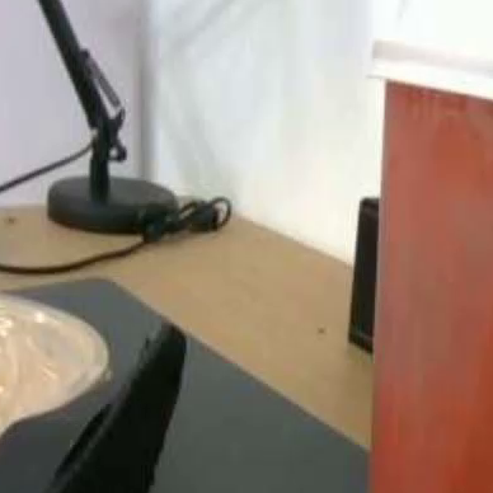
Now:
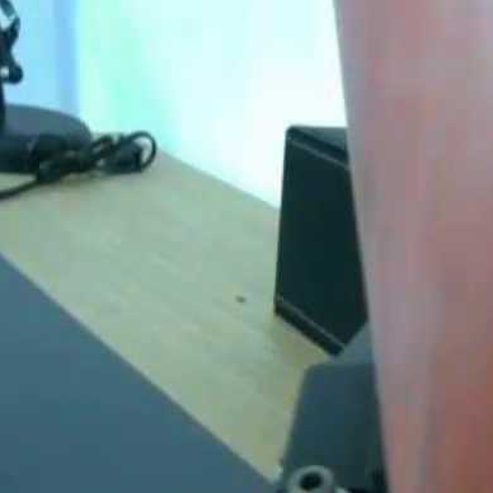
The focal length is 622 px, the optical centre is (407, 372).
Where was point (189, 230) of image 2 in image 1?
[270, 278]
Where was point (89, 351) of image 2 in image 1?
[223, 368]
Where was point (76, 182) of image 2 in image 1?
[172, 241]
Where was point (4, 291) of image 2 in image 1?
[152, 326]
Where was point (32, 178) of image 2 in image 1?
[140, 239]
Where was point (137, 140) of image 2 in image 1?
[216, 205]
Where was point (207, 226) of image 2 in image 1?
[283, 274]
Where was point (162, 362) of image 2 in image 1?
[274, 376]
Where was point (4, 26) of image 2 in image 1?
[112, 116]
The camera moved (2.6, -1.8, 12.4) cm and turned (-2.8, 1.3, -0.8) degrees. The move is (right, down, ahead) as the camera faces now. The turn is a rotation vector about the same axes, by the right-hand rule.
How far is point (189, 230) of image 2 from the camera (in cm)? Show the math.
In image 1: (270, 278)
Lens distortion: small, but non-square pixels can throw off triangulation
Depth ~ 52.3 cm
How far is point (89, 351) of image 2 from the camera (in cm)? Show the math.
In image 1: (223, 368)
Lens distortion: small
With the camera's turn undone = (223, 368) rotated by (2.8, -1.3, 0.8) degrees = (208, 335)
Parallax in x = 208 - 89 = 119 px
Pixels from centre = 208 - 407 = -199 px
Depth = (focal length * move right - pixels from centre * move ahead) / parallax = (622 * 2.6 - (-199) * 12.4) / 119 = (1617.2 - (-2467.6)) / 119 = 4084.8 / 119 = 34.3 cm
